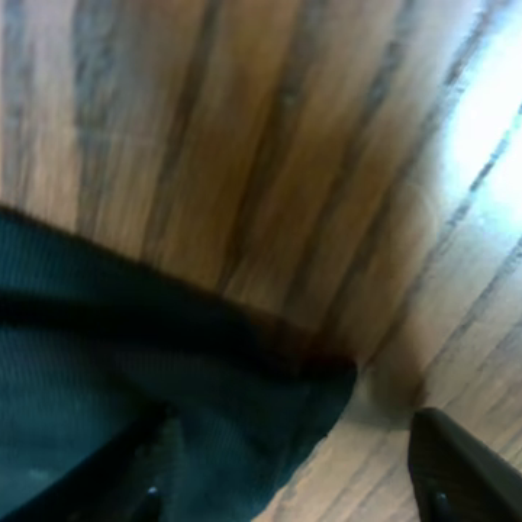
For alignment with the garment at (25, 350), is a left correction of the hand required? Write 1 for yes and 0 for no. 1
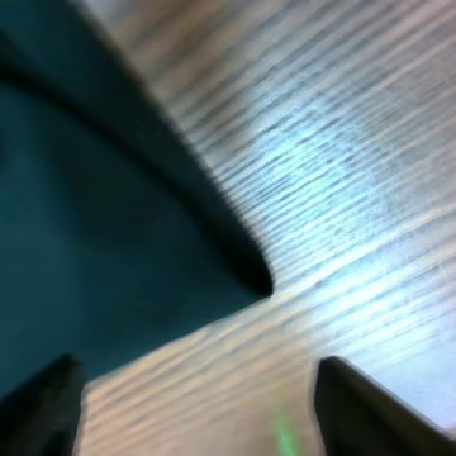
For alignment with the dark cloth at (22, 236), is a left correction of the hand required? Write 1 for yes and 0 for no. 1
